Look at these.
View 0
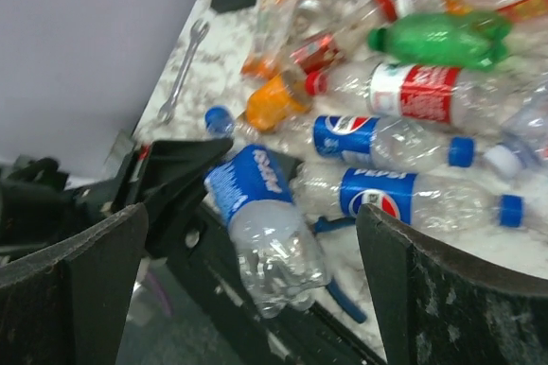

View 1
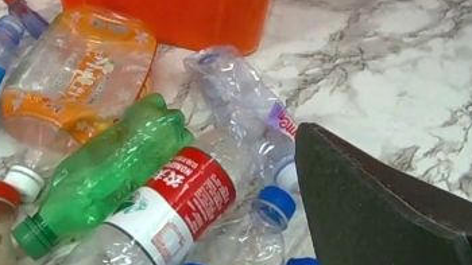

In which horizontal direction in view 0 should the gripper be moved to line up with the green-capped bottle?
Right
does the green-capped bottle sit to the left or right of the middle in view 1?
Left
